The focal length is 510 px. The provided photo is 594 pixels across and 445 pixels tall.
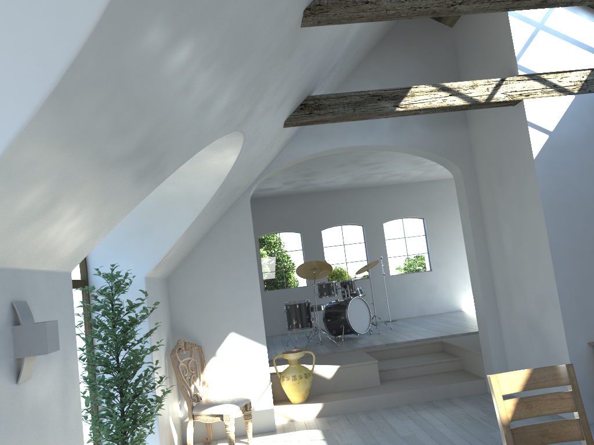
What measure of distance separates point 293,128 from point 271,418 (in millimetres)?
3209

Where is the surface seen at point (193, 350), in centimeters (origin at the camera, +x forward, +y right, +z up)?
(558, -112, -139)

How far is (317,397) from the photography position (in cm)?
631

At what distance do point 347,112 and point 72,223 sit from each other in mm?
3160

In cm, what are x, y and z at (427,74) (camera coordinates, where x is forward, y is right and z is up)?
(633, 160, 182)

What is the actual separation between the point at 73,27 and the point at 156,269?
360cm

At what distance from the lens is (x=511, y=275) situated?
5.63 m

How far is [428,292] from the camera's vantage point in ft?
36.9

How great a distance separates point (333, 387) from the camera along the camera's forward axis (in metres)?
6.50

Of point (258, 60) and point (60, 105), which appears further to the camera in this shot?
point (258, 60)

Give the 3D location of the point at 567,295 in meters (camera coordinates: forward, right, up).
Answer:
(4.82, 2.54, -0.68)

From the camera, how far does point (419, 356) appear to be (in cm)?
736

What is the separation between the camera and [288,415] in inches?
235

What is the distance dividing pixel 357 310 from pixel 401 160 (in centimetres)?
272

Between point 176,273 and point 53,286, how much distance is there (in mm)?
3312

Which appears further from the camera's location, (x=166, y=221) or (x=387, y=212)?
(x=387, y=212)

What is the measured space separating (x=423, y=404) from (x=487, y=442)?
1.52 metres

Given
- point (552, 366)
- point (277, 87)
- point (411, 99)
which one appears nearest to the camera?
point (552, 366)

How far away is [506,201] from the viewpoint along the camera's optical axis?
5.57 meters

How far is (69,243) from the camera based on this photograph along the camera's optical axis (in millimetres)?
2441

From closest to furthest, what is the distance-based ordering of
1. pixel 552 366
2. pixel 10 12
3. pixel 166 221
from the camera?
pixel 10 12 < pixel 552 366 < pixel 166 221

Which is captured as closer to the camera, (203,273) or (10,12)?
(10,12)

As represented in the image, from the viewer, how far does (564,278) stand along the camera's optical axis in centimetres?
484
